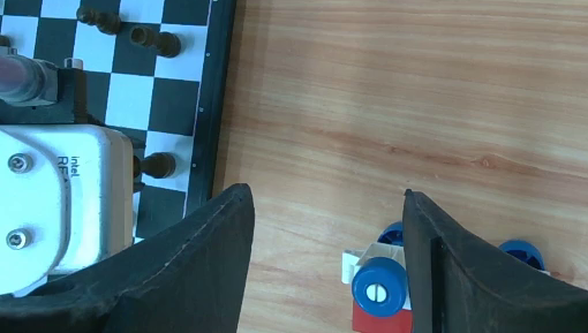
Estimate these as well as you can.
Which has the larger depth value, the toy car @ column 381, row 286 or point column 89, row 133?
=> toy car @ column 381, row 286
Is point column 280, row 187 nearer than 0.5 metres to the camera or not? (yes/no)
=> yes
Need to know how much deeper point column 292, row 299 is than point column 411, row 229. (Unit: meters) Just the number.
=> 0.202
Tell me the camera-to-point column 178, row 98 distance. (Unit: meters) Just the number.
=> 0.328
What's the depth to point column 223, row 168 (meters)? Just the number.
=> 0.339
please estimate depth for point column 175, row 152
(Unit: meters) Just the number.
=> 0.329
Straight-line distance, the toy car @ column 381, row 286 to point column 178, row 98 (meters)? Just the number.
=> 0.180
